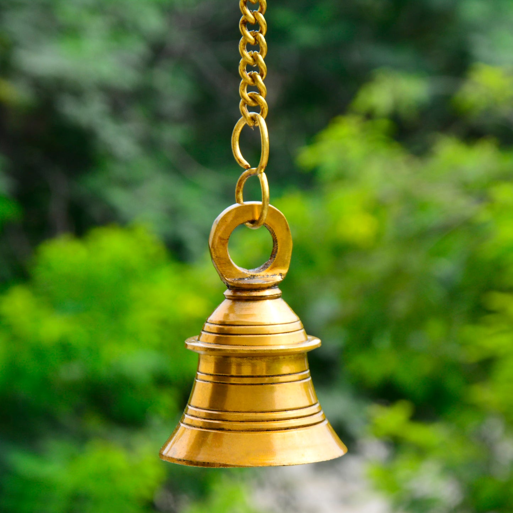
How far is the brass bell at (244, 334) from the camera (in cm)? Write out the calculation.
Opposite edges: (252, 201), (252, 466)
Actual size ≈ 11.6 cm
Size in the image = 466 − 201 = 265 px
Focal length ≈ 1770 px
Depth = focal length × actual size ÷ size in the image = 1770 × 11.6 ÷ 265 = 77.5 cm
